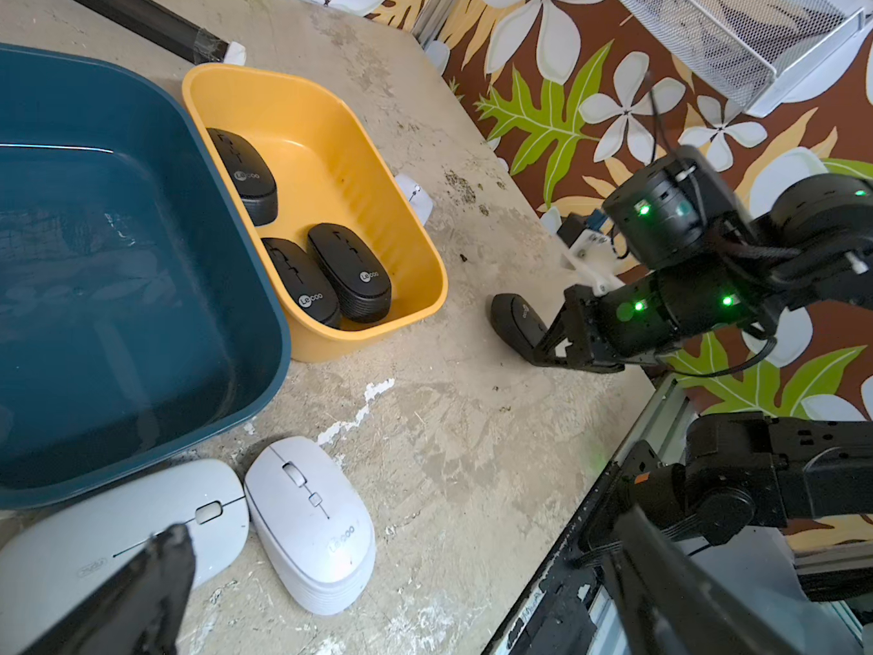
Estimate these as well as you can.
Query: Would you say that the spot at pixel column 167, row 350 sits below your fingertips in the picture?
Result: No
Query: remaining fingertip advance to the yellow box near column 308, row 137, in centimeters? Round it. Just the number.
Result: 41
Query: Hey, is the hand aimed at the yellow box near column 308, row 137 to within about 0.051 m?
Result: No
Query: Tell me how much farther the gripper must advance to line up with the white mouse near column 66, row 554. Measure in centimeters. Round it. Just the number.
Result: 6
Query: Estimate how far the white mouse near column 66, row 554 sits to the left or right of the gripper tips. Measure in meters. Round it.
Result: left: 0.15
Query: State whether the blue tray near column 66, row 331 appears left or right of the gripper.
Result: left
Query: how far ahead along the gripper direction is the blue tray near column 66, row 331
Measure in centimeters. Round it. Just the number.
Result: 15
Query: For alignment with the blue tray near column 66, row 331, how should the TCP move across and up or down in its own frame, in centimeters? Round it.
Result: left: 20; down: 4
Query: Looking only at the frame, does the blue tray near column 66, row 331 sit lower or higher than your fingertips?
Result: Higher
